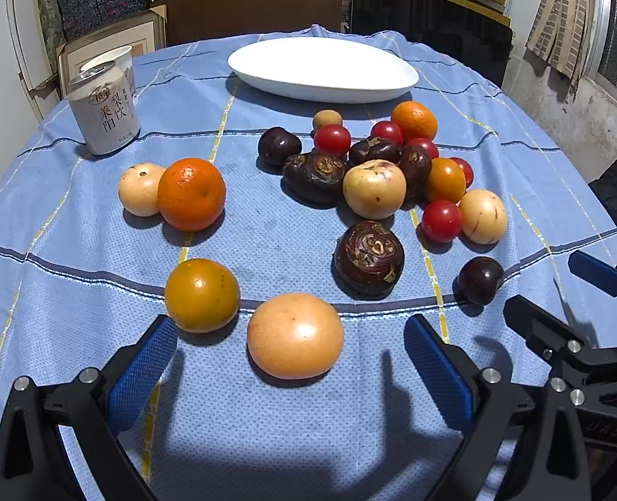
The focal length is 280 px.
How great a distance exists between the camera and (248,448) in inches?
4.07

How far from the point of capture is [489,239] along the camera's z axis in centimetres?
17.0

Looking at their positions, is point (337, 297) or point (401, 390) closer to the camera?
point (401, 390)

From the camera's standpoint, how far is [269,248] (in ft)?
0.557

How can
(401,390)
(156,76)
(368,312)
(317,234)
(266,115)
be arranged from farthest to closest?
1. (156,76)
2. (266,115)
3. (317,234)
4. (368,312)
5. (401,390)

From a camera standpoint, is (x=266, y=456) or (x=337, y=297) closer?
(x=266, y=456)

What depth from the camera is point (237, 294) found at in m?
0.129

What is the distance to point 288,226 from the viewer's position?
0.181 m

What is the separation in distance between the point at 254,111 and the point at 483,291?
0.264m

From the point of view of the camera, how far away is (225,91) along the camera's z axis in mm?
296

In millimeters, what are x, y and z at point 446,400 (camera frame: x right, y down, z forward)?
(45, 48, 71)

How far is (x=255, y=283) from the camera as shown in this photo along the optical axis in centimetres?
15.6

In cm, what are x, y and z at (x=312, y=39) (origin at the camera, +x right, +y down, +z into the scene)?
(1.4, -35.9, 37.3)

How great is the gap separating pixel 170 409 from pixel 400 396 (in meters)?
0.116

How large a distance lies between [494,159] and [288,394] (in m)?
0.280

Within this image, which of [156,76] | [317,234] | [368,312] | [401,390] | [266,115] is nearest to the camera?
[401,390]

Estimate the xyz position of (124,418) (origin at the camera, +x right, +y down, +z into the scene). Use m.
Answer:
(-0.053, 0.051, 0.057)

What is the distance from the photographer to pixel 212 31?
0.920 meters

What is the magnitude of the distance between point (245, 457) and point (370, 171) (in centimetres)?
17.1

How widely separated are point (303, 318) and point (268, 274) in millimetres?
52

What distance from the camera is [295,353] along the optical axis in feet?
0.355

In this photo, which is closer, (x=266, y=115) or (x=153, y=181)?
(x=153, y=181)

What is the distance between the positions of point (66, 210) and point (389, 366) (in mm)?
275
